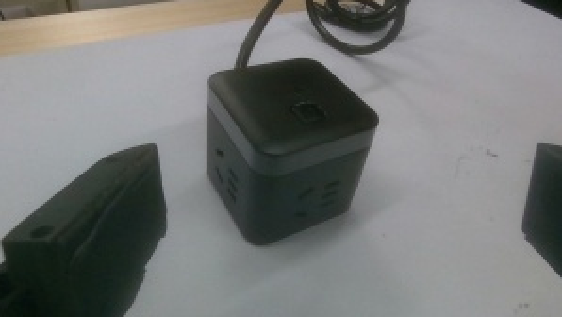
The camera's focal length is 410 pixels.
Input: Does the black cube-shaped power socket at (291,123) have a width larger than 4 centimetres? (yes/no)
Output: yes
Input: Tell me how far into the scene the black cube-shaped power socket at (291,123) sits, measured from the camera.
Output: 16.1 centimetres
